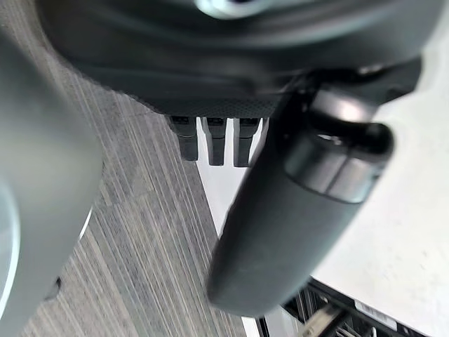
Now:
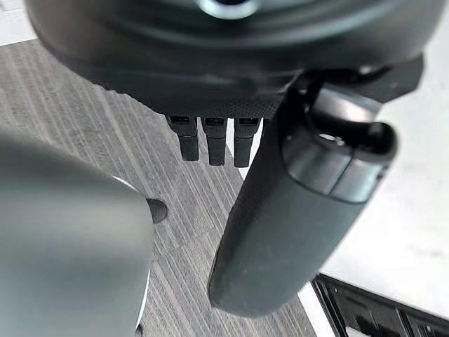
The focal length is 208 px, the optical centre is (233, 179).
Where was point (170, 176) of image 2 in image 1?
[110, 128]
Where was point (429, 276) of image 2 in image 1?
hidden
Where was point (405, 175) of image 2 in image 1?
hidden
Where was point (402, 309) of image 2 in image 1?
hidden
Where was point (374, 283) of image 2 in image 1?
hidden
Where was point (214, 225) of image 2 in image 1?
[154, 188]
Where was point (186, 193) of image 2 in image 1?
[127, 151]
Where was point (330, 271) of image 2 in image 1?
hidden
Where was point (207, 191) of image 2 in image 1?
[151, 152]
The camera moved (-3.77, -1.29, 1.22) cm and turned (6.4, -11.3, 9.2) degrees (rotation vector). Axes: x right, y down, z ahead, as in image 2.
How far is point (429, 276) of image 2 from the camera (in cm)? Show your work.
Match in image 1: hidden, so can't triangulate
Depth by eye ≈ 28.2 cm
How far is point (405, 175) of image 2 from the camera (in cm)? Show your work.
Match in image 1: hidden, so can't triangulate
Depth by eye ≈ 25.5 cm
